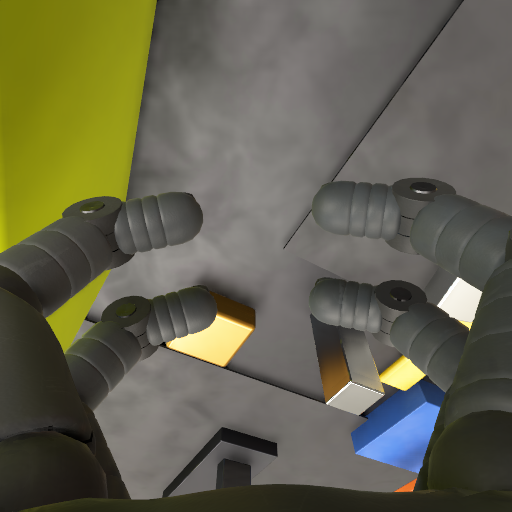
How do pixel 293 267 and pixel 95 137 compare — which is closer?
pixel 95 137

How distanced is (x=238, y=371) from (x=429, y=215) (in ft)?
1.471

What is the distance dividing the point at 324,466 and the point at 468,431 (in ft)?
2.266

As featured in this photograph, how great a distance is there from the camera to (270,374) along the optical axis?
1.654ft

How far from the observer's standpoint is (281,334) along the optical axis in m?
0.460

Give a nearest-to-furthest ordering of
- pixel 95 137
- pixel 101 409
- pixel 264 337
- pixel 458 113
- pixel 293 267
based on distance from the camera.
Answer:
pixel 95 137, pixel 458 113, pixel 293 267, pixel 264 337, pixel 101 409

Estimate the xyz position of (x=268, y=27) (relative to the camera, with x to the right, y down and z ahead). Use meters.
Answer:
(0.009, -0.171, 0.273)

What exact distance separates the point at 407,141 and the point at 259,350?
0.302 metres

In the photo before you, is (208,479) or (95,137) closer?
(95,137)

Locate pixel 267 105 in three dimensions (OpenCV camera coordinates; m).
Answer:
(0.010, -0.125, 0.304)

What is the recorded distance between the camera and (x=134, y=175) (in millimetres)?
339

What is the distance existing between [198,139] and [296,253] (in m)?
0.148

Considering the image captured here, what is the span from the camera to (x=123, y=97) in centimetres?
23.6

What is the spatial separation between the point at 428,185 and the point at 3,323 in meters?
0.101

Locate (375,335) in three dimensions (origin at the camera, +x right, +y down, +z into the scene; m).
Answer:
(0.040, 0.027, 0.124)

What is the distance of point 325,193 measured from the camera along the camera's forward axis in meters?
0.104

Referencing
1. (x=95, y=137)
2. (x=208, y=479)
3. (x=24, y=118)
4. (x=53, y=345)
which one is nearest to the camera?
(x=53, y=345)

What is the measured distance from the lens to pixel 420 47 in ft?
0.922

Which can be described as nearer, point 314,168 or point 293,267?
point 314,168

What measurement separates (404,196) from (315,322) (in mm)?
339

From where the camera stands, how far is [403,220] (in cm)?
9.7

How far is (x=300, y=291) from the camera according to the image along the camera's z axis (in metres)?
0.420

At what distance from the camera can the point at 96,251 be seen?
9.4cm
